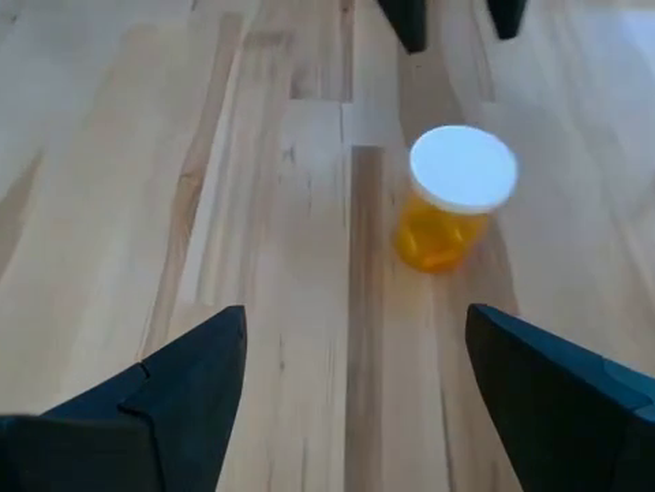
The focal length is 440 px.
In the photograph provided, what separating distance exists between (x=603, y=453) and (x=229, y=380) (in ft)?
0.212

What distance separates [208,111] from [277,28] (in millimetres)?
98

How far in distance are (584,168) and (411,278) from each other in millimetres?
137

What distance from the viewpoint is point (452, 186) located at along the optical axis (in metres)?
0.185

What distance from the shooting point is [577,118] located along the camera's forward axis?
295 mm

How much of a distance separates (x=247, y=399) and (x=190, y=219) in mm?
105

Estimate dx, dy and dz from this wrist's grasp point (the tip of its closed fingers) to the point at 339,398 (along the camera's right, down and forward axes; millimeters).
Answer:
(-4, 50, 92)

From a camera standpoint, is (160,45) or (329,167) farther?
(160,45)

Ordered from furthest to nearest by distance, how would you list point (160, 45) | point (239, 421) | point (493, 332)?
point (160, 45) > point (239, 421) > point (493, 332)

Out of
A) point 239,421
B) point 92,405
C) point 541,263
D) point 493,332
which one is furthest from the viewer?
point 541,263

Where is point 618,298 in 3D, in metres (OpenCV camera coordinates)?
(0.151, 0.027, 0.230)

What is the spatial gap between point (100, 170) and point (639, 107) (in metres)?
0.354

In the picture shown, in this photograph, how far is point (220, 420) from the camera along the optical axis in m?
0.084

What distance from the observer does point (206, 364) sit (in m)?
0.076

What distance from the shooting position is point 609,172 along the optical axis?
27.2cm

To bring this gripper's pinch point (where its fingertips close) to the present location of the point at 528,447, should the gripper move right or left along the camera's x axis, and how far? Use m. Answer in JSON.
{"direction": "right", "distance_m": 0.028}

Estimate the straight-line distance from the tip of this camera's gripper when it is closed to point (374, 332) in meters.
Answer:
0.111

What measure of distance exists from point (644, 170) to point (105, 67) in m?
0.362

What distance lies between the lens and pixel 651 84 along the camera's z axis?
12.36 inches

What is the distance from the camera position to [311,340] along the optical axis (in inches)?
8.42

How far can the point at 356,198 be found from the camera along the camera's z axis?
0.844ft

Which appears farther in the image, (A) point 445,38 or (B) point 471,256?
(A) point 445,38

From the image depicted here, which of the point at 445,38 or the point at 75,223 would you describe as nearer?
the point at 75,223

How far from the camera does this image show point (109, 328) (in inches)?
8.41

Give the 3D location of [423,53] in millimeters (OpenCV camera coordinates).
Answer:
(70, -140, 324)

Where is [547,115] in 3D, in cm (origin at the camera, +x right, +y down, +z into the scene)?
(14.7, -8.7, 29.5)

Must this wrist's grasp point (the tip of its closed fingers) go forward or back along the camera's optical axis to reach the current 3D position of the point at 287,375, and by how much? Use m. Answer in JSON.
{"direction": "forward", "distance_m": 0.096}
